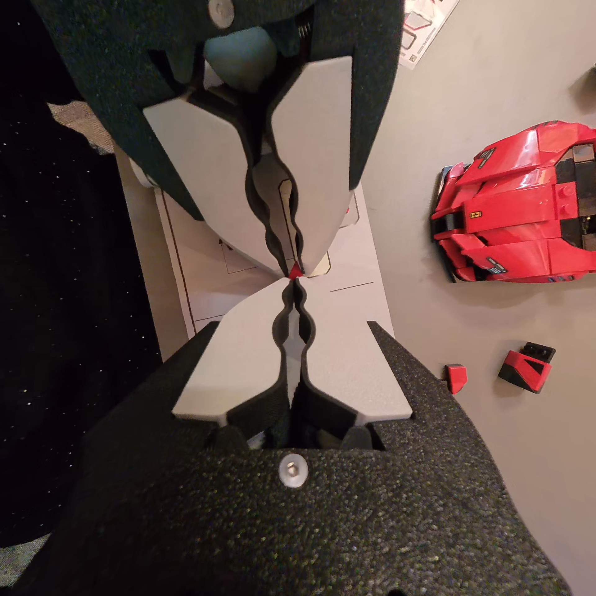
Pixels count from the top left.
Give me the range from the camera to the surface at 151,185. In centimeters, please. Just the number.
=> 15.0
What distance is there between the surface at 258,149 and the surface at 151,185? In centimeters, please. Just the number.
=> 8.6
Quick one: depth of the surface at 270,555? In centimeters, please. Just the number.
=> 4.0
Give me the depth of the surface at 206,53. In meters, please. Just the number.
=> 0.083
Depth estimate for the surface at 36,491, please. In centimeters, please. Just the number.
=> 17.0
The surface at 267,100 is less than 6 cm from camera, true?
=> no
